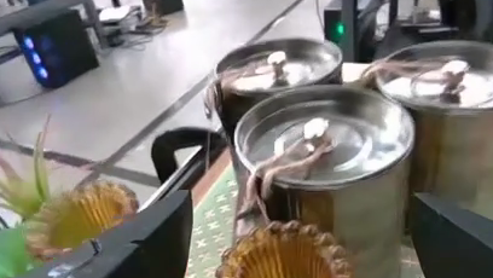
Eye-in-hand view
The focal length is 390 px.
For the TCP to reach the amber holder seen at x=283, y=274, what translation is needed in the TCP frame in centimeters? Roughly is fine. -> left: 1, down: 2, forward: 1
